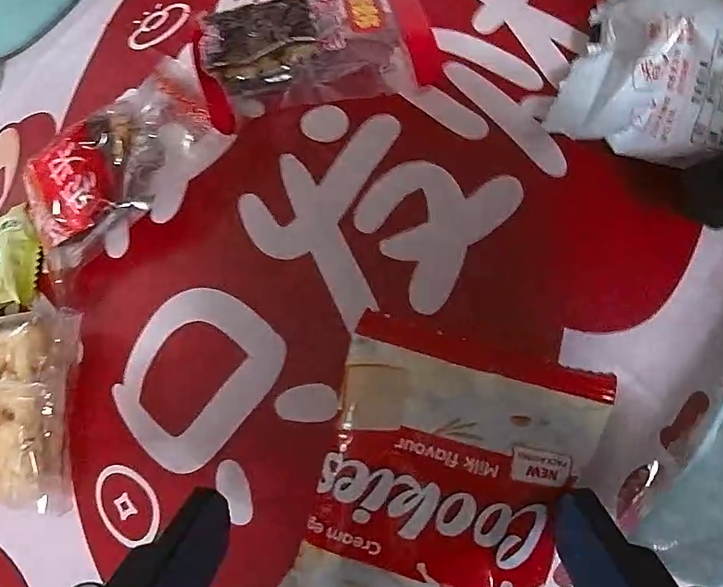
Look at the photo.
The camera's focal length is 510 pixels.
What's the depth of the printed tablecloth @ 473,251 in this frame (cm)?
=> About 14.0 centimeters.
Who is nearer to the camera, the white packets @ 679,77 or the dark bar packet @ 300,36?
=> The white packets is closer to the camera.
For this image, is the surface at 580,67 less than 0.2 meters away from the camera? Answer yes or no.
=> Yes.
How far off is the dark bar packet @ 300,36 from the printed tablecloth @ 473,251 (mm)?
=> I'd say 95 millimeters.
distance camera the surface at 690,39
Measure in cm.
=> The camera is 9.4 centimeters from the surface at 690,39.
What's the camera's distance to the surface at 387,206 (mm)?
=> 150 millimeters from the camera.
